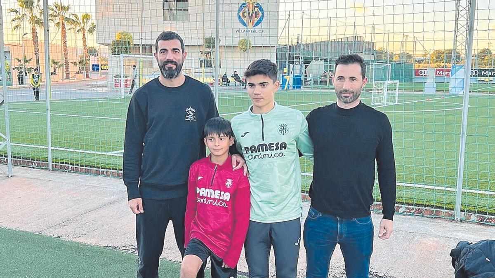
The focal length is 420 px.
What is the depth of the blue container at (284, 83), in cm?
893.0
